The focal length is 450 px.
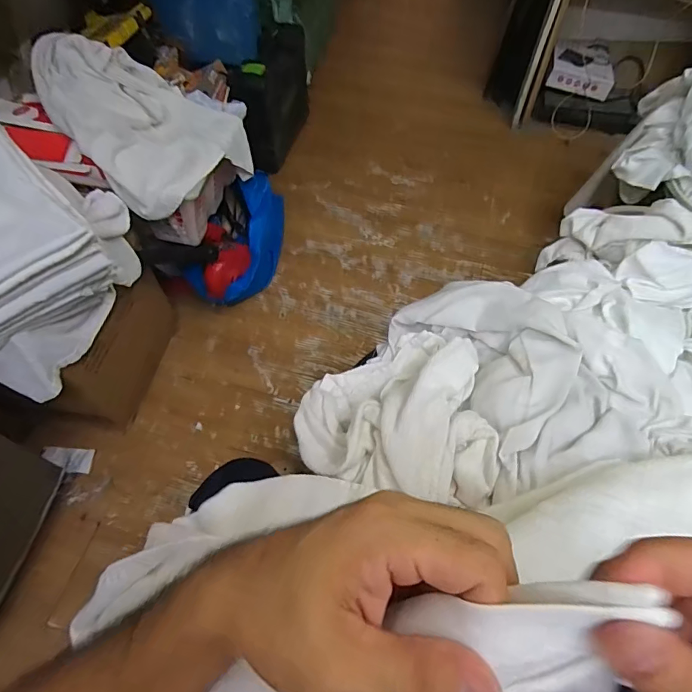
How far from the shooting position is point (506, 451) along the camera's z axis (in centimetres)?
54.7

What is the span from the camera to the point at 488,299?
2.333 ft

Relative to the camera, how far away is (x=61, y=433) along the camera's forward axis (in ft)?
3.46

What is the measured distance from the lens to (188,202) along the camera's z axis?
93.1 cm

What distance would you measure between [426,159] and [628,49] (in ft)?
3.02

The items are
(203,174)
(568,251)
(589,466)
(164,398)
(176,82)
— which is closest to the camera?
(589,466)

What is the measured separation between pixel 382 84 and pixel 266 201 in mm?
960

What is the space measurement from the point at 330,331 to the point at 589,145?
1170 mm

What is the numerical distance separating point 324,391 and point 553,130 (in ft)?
4.97

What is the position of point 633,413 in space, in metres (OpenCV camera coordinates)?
(0.394, 0.092, 0.616)

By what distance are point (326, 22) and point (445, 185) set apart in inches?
34.33

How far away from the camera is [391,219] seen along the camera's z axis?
145.1cm

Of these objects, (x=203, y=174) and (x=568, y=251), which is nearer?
(x=568, y=251)

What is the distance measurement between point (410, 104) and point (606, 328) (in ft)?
4.85

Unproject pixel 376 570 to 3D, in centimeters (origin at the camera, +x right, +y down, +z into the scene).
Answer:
(1.1, 8.2, 16.4)

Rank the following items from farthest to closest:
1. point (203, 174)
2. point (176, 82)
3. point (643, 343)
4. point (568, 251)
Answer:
point (176, 82), point (203, 174), point (568, 251), point (643, 343)

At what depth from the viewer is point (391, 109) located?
1.77 m

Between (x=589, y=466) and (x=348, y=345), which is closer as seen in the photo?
(x=589, y=466)

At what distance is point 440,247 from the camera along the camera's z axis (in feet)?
4.48

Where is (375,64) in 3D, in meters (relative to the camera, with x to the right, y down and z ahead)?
(0.120, -1.148, 1.835)

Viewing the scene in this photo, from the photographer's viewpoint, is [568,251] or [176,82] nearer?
[568,251]

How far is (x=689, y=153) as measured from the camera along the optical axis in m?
0.88

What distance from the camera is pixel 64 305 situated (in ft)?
2.38
